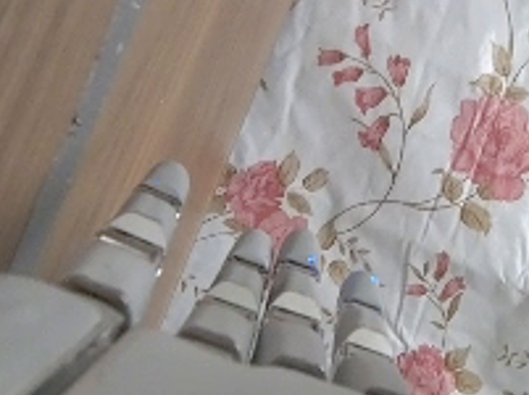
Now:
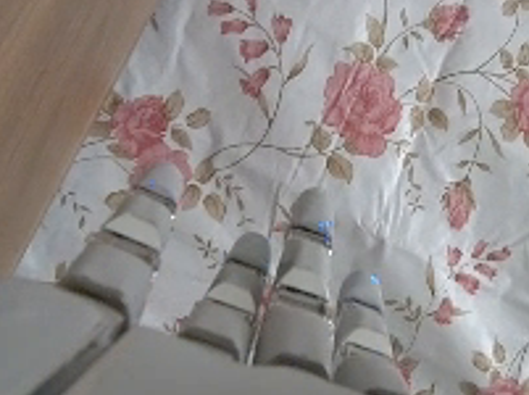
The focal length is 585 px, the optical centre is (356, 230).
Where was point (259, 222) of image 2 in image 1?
[390, 286]
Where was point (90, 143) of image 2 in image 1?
[208, 220]
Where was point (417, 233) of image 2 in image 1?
out of view
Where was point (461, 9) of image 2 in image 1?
out of view
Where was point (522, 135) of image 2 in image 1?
out of view
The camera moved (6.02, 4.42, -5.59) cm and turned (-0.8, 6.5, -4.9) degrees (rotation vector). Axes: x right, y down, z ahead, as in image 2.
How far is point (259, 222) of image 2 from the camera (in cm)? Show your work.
Match in image 1: (390, 286)
Lens distortion: small
Corrected for the turn = (390, 286) rotated by (0.8, -6.5, 4.9) degrees = (319, 278)
Disparity in x = 319 - 259 = 60 px
Pixels from centre = 319 - 356 = -37 px
Depth = (focal length * move right - pixels from centre * move ahead) / disparity = (585 * 6.02 - (-37) * (-5.59)) / 60 = (3521.7 - 206.83) / 60 = 3314.87 / 60 = 55.2 cm
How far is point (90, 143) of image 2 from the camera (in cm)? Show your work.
Match in image 1: (208, 220)
Lens distortion: small, but non-square pixels can throw off triangulation
Depth by eye ≈ 52.1 cm
